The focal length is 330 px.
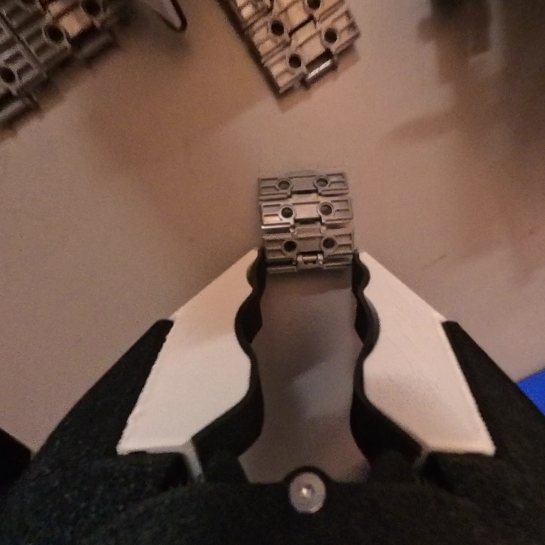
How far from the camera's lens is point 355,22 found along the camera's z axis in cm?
12.5

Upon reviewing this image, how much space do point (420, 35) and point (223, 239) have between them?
0.12m

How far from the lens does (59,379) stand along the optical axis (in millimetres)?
178

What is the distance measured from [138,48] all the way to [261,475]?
0.22 m

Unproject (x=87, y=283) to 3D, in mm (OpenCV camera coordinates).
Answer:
(-83, 6, 163)

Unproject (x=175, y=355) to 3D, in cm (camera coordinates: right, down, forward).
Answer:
(-2.3, 2.1, 8.5)

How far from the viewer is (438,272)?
0.16m

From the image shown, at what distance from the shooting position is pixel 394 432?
0.209 ft

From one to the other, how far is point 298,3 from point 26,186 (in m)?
0.13

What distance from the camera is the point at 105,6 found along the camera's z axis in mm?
126

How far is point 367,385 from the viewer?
0.234ft

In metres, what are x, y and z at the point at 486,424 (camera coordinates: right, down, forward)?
(0.043, 0.031, 0.060)

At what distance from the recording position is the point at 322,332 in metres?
0.17

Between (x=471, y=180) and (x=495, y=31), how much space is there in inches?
2.33

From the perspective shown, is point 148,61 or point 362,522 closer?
point 362,522

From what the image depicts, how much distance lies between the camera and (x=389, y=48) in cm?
13.2

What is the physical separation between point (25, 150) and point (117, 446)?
13.3 centimetres

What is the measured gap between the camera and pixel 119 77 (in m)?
0.14
